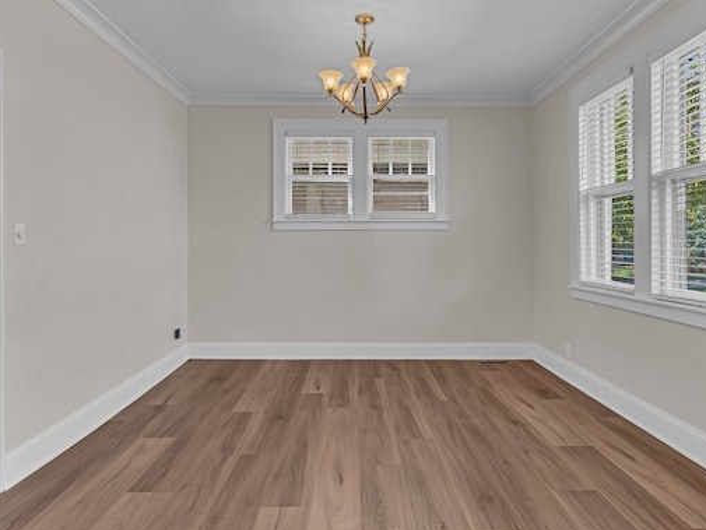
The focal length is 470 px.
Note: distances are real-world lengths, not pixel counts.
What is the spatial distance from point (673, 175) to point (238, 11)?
293 cm

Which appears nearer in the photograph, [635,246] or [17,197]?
[17,197]

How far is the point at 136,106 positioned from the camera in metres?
3.80

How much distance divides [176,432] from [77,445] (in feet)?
1.87

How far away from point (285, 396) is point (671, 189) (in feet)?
9.99

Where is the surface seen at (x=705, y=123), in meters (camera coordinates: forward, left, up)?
(2.54, -1.92, 0.77)

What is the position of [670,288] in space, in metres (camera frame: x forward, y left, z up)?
(2.88, -1.95, -0.14)

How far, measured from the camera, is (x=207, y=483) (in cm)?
242

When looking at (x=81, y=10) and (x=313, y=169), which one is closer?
(x=81, y=10)

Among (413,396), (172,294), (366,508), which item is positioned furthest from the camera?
(172,294)

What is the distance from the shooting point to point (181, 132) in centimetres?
475

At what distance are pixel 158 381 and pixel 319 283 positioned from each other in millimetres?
1782

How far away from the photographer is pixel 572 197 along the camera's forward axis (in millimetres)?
4053

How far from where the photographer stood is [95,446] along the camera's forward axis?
2888 millimetres

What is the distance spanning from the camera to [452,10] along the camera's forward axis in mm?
3078

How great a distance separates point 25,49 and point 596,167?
3.94 meters

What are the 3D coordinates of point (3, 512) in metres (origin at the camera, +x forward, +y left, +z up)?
(2.19, 1.60, -1.13)

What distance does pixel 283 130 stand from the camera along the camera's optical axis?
16.1 ft

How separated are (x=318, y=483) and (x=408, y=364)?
99.0 inches

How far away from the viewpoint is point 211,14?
313 centimetres

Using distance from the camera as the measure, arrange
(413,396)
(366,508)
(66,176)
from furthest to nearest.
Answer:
(413,396)
(66,176)
(366,508)

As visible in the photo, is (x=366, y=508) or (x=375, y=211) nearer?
(x=366, y=508)

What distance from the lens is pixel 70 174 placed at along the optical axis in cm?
293
